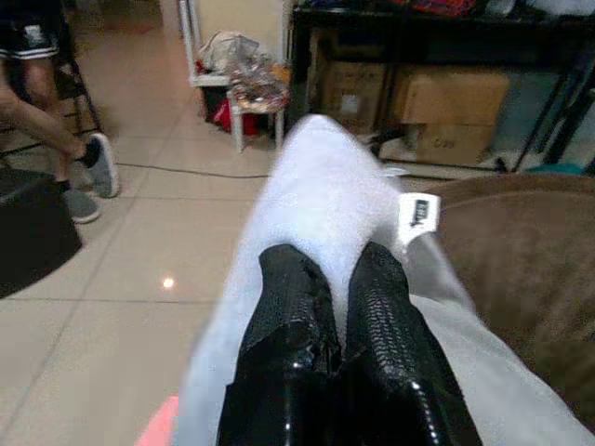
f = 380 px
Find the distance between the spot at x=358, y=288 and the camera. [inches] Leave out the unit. 2.8
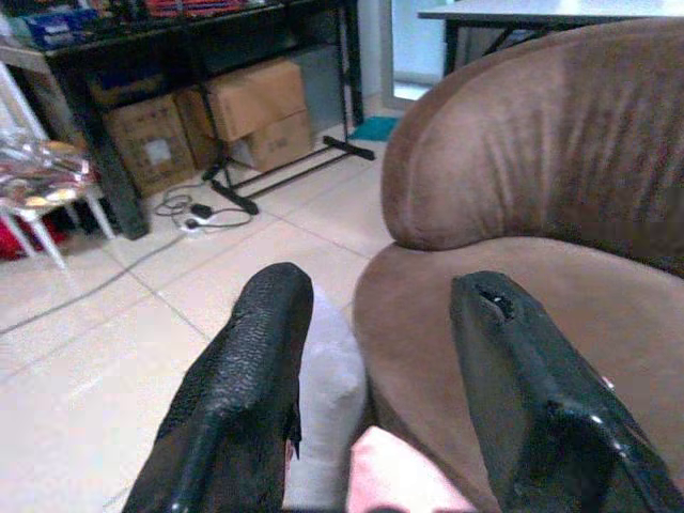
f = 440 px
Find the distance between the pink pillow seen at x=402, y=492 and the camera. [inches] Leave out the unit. 20.3
